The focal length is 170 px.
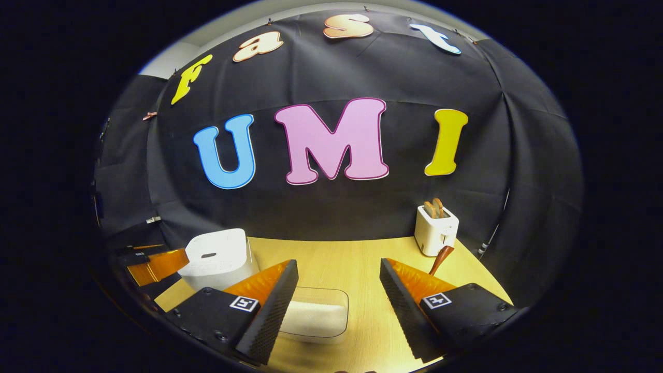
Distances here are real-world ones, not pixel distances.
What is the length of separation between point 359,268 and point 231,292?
54.0cm

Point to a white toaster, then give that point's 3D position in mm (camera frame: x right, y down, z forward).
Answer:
(436, 229), at (358, 147, 477)

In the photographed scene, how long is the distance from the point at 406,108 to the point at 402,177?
28.2 centimetres

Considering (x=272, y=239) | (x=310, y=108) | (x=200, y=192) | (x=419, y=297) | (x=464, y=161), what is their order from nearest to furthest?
(x=419, y=297) < (x=310, y=108) < (x=464, y=161) < (x=200, y=192) < (x=272, y=239)

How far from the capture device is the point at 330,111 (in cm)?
46.1

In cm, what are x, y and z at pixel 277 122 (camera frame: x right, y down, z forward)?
(-17.8, -25.7, 47.6)

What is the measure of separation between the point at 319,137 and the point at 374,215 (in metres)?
0.393

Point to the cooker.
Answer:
[155, 264]

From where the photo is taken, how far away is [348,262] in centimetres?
57.5

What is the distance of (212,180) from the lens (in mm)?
547

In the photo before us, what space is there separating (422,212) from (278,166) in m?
0.583

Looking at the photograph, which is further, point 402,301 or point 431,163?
point 431,163

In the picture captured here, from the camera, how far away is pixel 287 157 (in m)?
0.536

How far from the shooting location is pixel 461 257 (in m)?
0.448

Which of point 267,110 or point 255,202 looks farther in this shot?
point 255,202

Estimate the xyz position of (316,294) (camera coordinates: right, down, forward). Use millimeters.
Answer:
(-49, 359, 418)

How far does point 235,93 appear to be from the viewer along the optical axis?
16.45 inches

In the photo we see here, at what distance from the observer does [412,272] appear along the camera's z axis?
0.104 metres

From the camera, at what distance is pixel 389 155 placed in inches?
20.68
